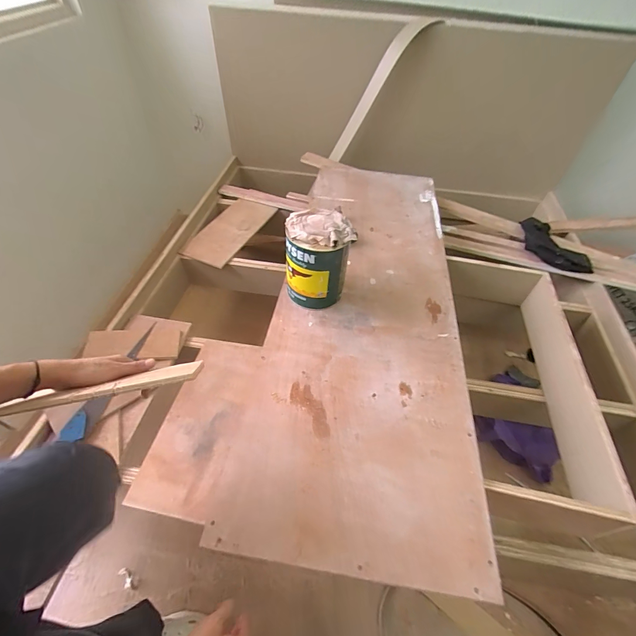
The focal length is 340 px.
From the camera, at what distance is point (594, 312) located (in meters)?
1.216

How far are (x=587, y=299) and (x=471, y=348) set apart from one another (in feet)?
1.506

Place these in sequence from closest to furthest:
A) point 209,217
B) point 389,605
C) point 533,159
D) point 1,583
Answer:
point 1,583, point 389,605, point 209,217, point 533,159

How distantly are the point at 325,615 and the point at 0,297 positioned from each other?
213.8 cm

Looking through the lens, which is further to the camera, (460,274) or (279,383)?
(460,274)

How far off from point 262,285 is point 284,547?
3.260 ft

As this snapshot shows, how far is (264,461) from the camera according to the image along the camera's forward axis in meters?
0.657

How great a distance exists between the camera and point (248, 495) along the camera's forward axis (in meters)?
0.613

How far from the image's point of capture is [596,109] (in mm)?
1506

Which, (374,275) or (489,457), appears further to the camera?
(489,457)

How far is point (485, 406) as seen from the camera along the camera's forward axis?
102.6cm

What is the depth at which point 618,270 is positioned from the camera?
1273mm

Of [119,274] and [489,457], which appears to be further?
[119,274]

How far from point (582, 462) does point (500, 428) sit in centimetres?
43.8

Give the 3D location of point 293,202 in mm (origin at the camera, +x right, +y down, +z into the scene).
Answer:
(-110, -525, 1531)

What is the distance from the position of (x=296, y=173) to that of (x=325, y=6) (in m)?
0.674

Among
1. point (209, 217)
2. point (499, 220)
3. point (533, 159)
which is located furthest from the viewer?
point (533, 159)

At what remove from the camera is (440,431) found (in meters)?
0.716

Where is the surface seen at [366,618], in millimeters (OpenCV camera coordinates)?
(144, 882, 992)

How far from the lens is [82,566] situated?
101.1 cm

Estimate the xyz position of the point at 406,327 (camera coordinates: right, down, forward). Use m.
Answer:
(0.239, 0.024, 0.909)

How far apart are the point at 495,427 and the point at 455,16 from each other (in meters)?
1.460

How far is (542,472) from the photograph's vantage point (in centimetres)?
116.3
